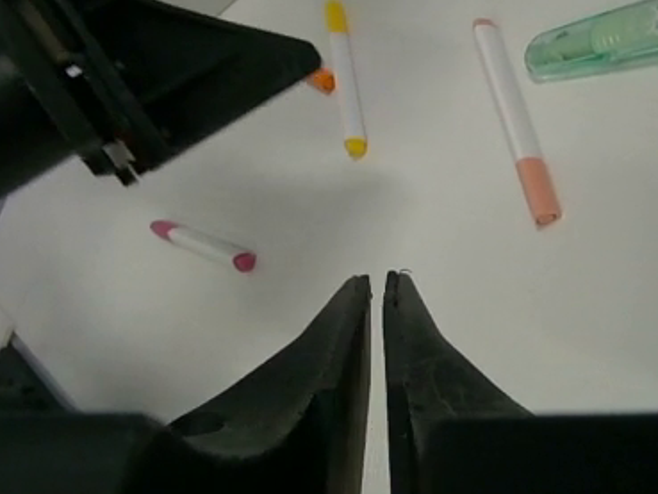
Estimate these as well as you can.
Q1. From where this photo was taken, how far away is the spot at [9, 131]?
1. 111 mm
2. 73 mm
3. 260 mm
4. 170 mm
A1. 3.

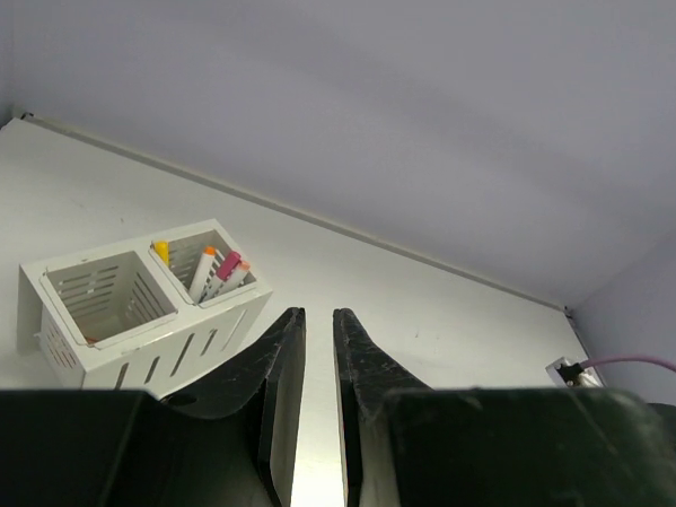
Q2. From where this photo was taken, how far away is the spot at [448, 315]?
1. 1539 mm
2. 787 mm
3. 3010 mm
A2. 2.

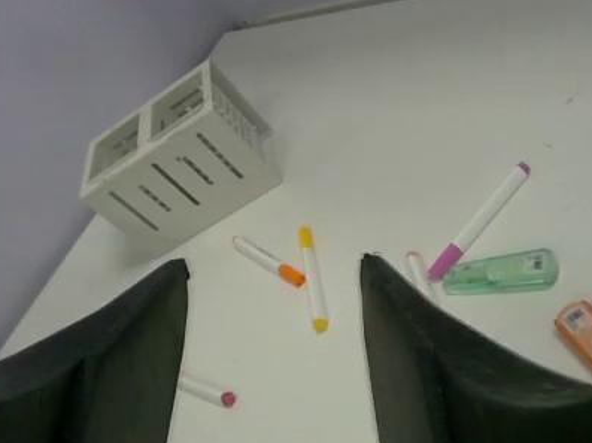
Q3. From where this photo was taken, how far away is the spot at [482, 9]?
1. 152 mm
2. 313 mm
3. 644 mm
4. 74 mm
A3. 3.

